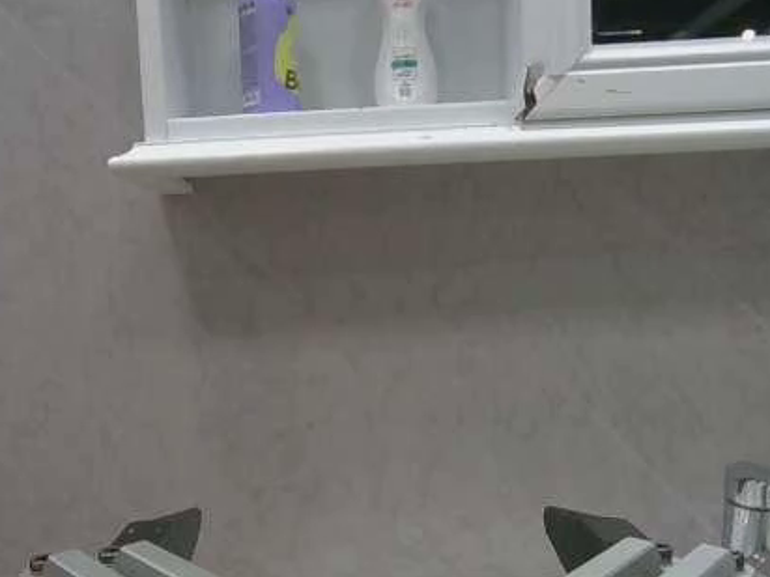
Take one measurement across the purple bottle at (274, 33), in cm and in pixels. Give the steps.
Actual size ≈ 4.1 cm
Edge pixels: (239, 35), (293, 32)
Size in the image = √((293 - 239)² + (35 - 32)²) = 54 px
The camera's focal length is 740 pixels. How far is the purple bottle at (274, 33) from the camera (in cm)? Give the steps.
Depth = focal length · actual size / size in the image = 740 · 4.1 / 54 = 56.2 cm
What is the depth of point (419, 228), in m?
0.633
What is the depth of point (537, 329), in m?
0.633
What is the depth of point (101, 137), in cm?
65.3
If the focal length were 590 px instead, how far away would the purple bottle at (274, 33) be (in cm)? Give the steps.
Depth = focal length · actual size / size in the image = 590 · 4.1 / 54 = 44.8 cm
